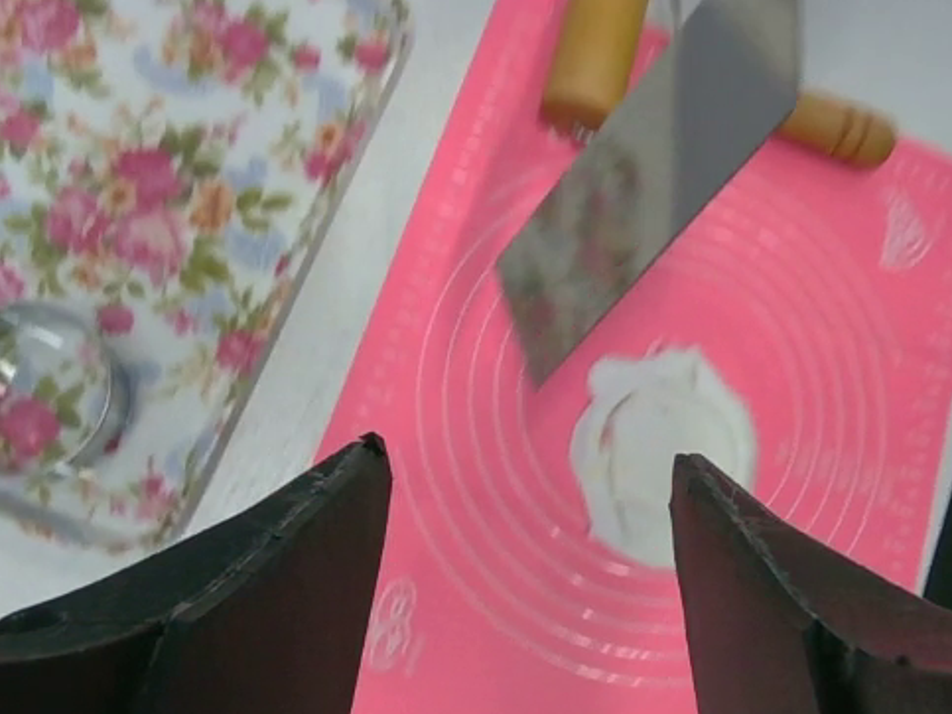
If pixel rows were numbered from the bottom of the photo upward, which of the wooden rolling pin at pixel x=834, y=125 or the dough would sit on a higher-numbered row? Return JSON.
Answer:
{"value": "the wooden rolling pin"}
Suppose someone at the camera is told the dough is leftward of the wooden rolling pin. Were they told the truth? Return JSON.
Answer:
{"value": "yes"}
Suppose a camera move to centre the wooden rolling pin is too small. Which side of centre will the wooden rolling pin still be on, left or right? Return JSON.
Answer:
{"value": "right"}
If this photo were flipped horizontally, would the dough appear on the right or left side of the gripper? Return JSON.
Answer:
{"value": "left"}
